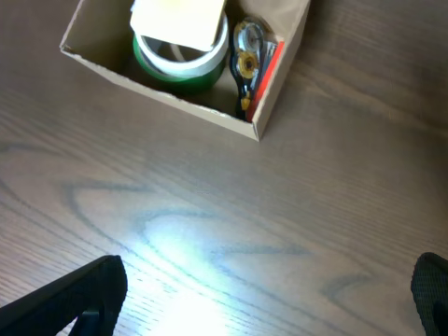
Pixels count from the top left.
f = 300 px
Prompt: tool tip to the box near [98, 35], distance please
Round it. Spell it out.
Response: thirty-two centimetres

